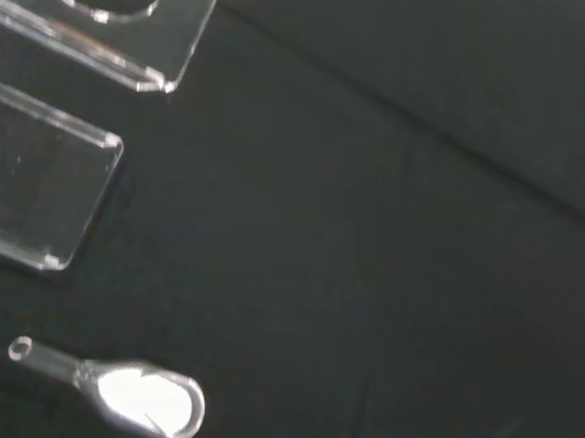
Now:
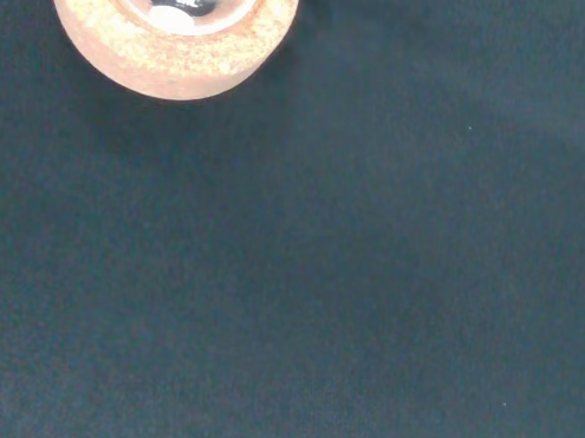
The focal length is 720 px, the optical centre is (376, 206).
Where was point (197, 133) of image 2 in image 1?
out of view
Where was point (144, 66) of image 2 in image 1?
out of view
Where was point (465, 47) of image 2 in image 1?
out of view
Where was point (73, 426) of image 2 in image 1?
out of view
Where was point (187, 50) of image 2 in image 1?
out of view
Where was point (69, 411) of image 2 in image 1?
out of view
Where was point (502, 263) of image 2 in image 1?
out of view
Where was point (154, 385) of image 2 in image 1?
out of view
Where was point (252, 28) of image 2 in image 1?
out of view
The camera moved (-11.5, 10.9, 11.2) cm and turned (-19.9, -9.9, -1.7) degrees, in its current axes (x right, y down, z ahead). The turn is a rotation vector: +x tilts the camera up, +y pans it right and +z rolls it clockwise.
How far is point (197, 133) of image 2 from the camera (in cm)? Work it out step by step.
Same point in image 1: out of view, so can't triangulate
Estimated depth ≈ 25.9 cm
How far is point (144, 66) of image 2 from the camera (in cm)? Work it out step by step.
Same point in image 1: out of view, so can't triangulate
Estimated depth ≈ 22.6 cm
